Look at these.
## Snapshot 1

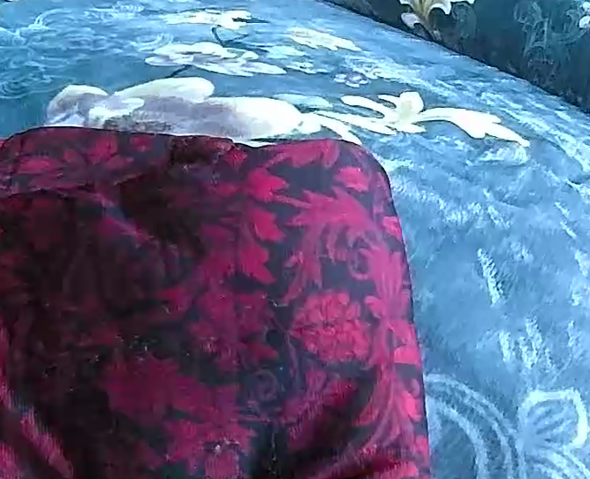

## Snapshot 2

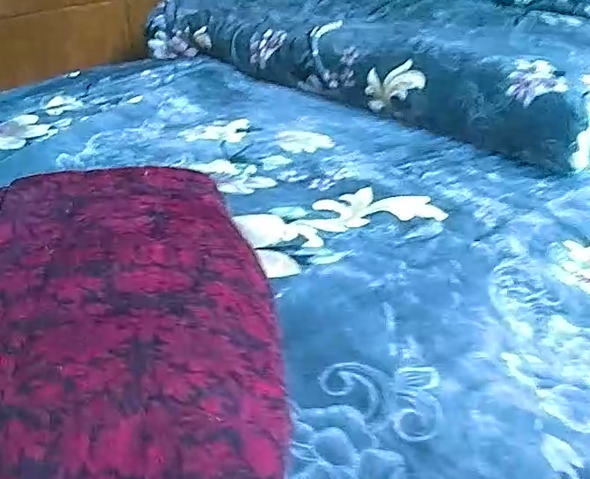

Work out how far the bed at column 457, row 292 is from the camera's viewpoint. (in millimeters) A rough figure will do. About 455 mm from the camera.
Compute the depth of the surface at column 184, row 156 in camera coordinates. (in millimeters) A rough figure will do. That's 740 mm.
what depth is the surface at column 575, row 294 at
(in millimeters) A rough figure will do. It's about 488 mm away.
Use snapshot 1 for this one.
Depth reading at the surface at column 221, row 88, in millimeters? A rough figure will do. It's about 373 mm away.
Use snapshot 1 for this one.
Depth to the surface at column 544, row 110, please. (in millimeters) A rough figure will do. I'd estimate 540 mm.
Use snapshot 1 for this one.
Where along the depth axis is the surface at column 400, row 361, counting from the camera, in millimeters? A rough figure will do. About 133 mm from the camera.
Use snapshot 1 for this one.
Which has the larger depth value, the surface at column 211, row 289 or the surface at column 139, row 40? The surface at column 139, row 40 is more distant.
